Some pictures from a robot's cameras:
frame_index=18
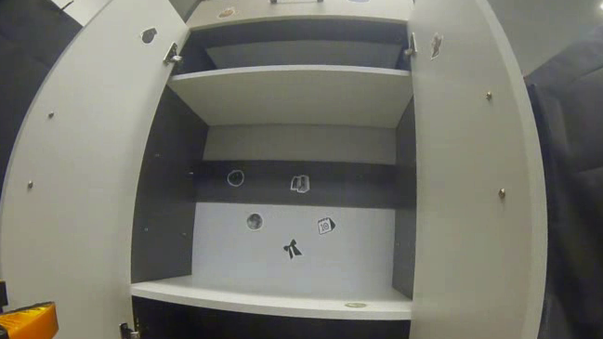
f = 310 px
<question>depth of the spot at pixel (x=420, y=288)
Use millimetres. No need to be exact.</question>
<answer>329</answer>
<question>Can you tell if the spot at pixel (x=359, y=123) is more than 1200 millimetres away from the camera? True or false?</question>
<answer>false</answer>
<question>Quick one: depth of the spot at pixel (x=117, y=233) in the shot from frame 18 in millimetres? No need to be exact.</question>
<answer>393</answer>
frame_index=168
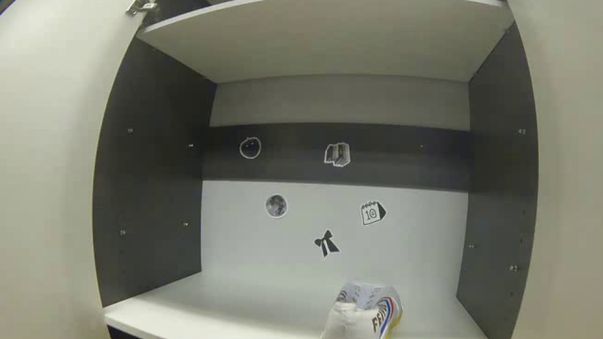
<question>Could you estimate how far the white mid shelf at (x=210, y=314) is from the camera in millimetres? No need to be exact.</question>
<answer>331</answer>
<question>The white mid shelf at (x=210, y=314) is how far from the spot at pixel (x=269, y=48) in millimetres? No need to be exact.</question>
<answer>441</answer>
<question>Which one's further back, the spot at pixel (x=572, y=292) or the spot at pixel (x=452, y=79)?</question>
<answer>spot at pixel (x=452, y=79)</answer>
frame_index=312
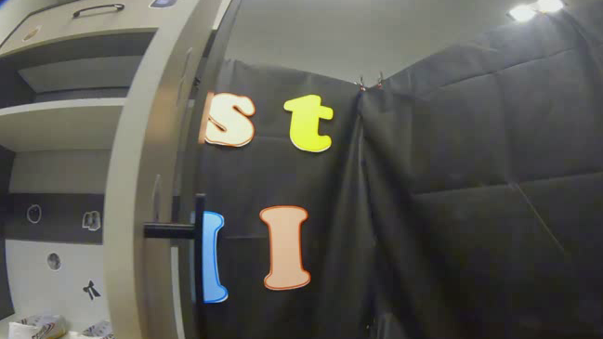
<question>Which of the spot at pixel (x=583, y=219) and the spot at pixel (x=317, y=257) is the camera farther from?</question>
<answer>spot at pixel (x=317, y=257)</answer>
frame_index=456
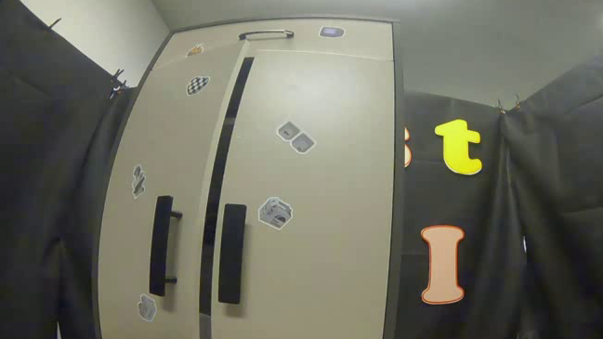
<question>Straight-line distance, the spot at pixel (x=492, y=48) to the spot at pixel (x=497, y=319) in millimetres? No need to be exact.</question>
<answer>1506</answer>
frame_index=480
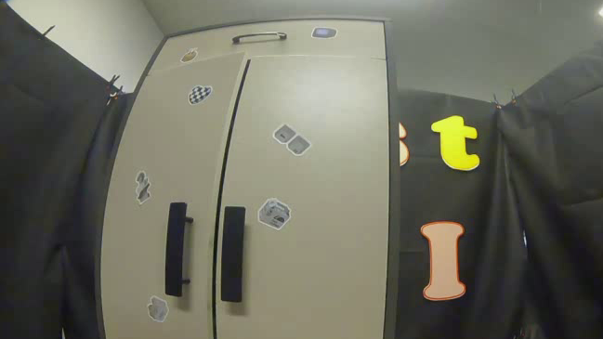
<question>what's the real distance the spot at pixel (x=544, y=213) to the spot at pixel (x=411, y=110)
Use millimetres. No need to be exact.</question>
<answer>711</answer>
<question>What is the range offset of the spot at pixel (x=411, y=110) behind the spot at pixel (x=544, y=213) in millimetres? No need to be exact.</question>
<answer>471</answer>
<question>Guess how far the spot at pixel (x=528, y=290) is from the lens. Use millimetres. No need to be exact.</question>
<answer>741</answer>
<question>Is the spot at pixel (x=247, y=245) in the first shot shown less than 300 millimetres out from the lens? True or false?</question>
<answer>false</answer>
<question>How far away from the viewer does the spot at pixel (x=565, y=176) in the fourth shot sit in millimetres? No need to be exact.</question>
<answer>632</answer>
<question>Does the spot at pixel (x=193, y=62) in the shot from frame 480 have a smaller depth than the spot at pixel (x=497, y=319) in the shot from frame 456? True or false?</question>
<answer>true</answer>
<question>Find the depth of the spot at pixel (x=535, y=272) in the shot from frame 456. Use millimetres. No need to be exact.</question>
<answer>714</answer>
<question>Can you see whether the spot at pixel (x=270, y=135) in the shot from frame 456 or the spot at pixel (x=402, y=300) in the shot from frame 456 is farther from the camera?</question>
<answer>spot at pixel (x=402, y=300) in the shot from frame 456</answer>
